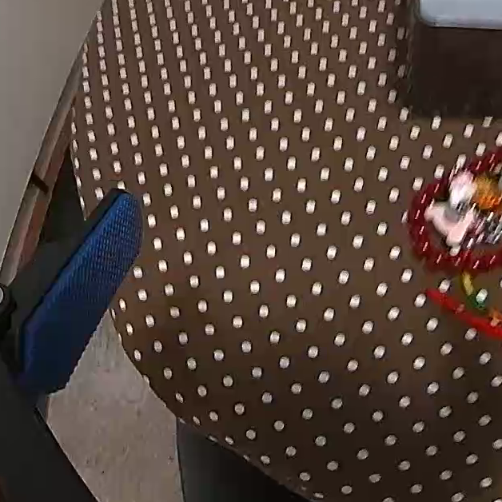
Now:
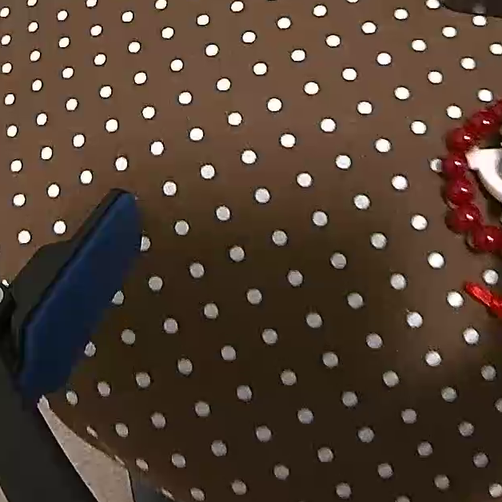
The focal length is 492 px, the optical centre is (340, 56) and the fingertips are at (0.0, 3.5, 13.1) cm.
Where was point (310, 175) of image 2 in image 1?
[322, 229]
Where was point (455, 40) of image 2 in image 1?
[419, 136]
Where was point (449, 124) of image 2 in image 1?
[414, 191]
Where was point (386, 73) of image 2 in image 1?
[372, 163]
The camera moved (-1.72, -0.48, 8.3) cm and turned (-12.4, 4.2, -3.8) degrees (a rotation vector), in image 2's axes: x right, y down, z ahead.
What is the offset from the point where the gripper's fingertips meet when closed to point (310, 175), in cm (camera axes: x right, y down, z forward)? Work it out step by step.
Match in image 1: (322, 229)
Lens distortion: too large to triangulate
Depth ≈ 13.1 cm
Right of the camera = (x - centre x) · depth / focal length = (310 - 340) · 13.1 / 492 = -0.8 cm
Down from the camera = (y - centre y) · depth / focal length = (175 - 56) · 13.1 / 492 = 3.2 cm
Offset = (right, down, depth) - fingertips = (-0.8, 3.2, 13.1) - (0.0, 3.5, 13.1) = (-0.8, -0.3, 0.0) cm
Would the fingertips close on that exact spot? yes
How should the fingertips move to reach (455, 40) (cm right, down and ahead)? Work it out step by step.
Match in image 1: (419, 136)
Lens distortion: small
With the camera's turn undone = (419, 136) rotated by (12.4, -4.2, 3.8) degrees = (380, 32)
Shift in x = 380 - 455 = -75 px
Pixels from centre = 380 - 340 = 40 px
Depth = (focal length · move right - pixels from centre · move ahead) / shift = (492 · (-1.72) - 40 · 8.3) / (-75) = (-846.24 - 332) / (-75) = -1178.24 / (-75) = 15.7 cm
Right of the camera = (x - centre x) · depth / focal length = (455 - 340) · 15.7 / 492 = 3.7 cm
Down from the camera = (y - centre y) · depth / focal length = (40 - 56) · 15.7 / 492 = -0.5 cm
Offset = (right, down, depth) - fingertips = (3.7, -0.5, 15.7) - (0.0, 3.5, 13.1) = (3.7, -4.0, 2.6) cm
Would the fingertips close on that exact spot? no
